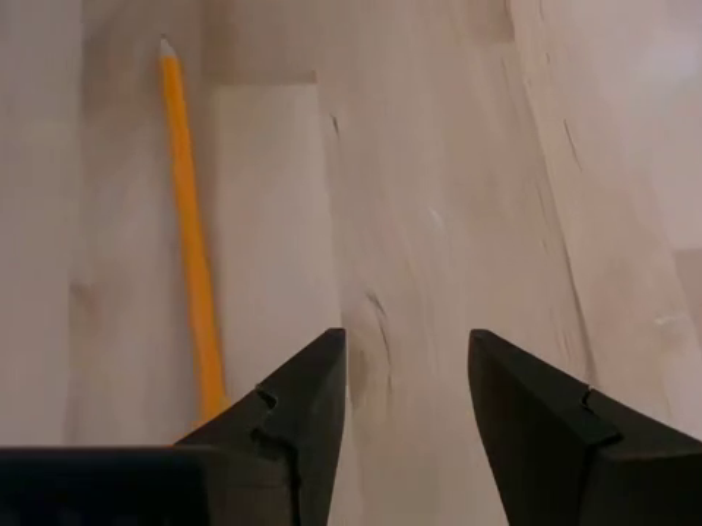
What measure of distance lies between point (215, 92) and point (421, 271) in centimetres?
10.9

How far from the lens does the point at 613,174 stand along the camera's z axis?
0.199m

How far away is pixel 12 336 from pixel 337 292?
0.108 m

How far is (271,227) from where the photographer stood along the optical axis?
178 mm

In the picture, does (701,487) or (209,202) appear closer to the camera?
(701,487)

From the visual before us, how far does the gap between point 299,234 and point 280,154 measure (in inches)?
1.34

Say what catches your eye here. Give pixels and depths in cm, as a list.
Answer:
- pencil (189, 233): 17.2 cm

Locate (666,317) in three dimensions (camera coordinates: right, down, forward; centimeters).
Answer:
(12.6, 2.2, 18.3)

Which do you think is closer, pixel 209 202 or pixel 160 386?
pixel 160 386

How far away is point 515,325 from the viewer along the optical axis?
176 millimetres

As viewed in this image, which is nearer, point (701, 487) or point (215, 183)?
point (701, 487)

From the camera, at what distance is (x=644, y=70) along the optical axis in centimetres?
21.7

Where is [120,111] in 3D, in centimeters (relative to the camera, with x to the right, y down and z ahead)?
(-8.9, -5.8, 18.6)

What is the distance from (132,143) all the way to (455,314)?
0.452 ft

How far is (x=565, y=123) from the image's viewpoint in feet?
0.670

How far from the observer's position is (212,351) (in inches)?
6.33

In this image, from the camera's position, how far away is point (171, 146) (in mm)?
183

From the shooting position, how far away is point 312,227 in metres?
0.179
